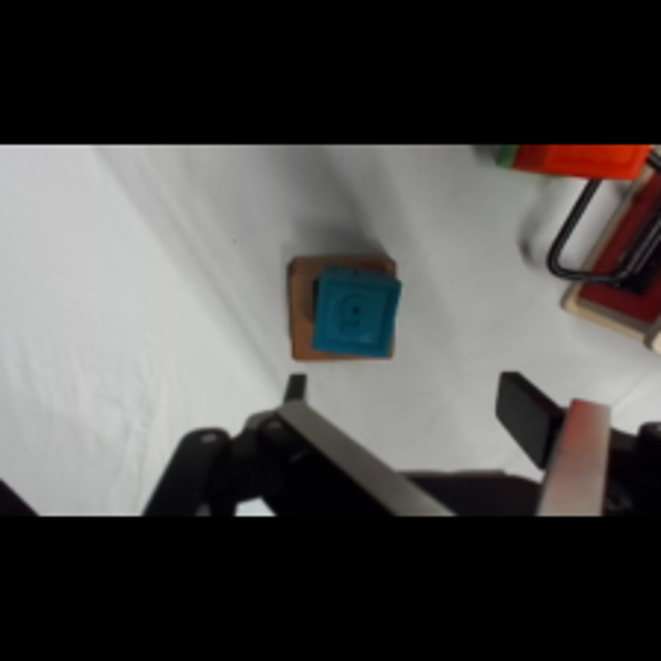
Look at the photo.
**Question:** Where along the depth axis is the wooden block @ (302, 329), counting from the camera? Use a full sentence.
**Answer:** Measured from the camera, the wooden block @ (302, 329) is 12.1 in away.

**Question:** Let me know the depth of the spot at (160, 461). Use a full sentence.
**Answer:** The spot at (160, 461) sits 15.5 in from the camera.

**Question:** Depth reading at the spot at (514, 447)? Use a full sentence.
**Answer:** The distance between the lens and the spot at (514, 447) is 15.4 in.

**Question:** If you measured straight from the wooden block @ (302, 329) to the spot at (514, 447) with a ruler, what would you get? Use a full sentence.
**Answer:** The vector from the wooden block @ (302, 329) to the spot at (514, 447) has a length of 10.7 in.

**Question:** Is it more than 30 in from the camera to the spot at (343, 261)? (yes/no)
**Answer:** No

